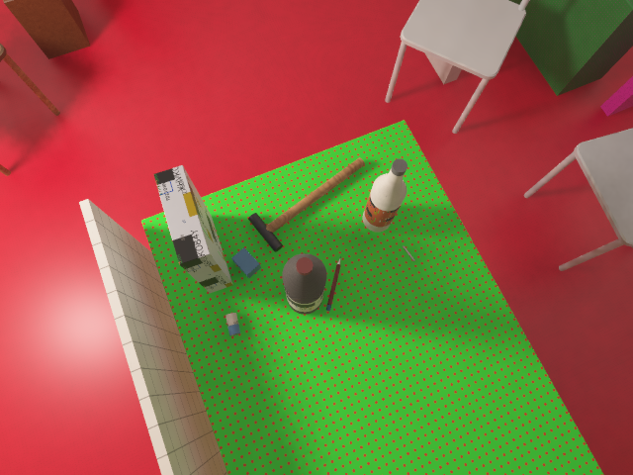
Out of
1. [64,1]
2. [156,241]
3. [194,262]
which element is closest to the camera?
[194,262]

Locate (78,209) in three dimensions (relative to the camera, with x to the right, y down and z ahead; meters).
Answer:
(-1.122, -0.133, 2.134)

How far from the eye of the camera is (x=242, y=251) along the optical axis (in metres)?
1.101

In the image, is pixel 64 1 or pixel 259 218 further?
pixel 64 1

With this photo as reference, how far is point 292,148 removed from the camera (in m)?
2.256

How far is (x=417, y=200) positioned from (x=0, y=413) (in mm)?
1886

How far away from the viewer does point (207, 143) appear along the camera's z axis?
2.254m

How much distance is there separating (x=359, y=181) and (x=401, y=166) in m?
0.322

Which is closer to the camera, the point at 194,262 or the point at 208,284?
the point at 194,262

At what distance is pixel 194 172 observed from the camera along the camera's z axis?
2.205 metres

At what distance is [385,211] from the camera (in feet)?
3.362

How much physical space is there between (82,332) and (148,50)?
148.5 cm

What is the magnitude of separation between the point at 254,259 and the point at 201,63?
1.690 m

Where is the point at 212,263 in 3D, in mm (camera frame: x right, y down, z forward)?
(-208, 52, 900)

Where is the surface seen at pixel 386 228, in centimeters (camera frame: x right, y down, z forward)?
(17.8, -2.4, 115.2)

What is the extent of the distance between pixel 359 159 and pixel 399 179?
29.9 centimetres

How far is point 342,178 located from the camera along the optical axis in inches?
46.70

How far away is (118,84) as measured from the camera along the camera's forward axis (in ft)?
7.700

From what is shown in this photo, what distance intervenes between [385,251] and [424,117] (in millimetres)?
1402

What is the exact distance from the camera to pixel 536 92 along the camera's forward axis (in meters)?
2.390

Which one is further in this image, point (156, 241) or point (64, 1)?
point (64, 1)

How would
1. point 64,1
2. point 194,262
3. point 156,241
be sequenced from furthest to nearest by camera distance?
1. point 64,1
2. point 156,241
3. point 194,262

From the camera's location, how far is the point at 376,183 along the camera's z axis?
38.94 inches
